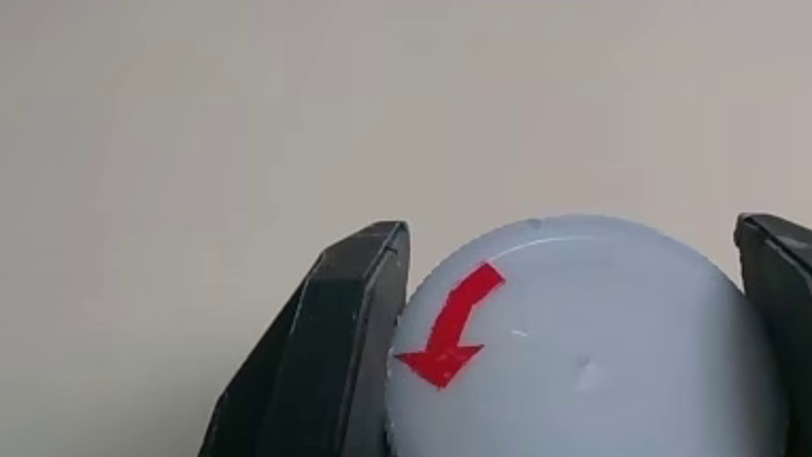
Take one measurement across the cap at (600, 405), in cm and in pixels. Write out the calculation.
Real size: about 4.8 cm
Endpoints: (387, 405), (781, 405)
Size in the image = 781 - 387 = 394 px
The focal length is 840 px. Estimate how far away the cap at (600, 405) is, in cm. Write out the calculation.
Distance from the camera = focal length * real size / size in the image = 840 * 4.8 / 394 = 10.2 cm
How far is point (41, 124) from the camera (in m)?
0.351
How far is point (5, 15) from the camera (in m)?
0.417
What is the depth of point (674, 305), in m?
0.110
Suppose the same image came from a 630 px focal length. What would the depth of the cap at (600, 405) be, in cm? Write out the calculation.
Distance from the camera = focal length * real size / size in the image = 630 * 4.8 / 394 = 7.7 cm
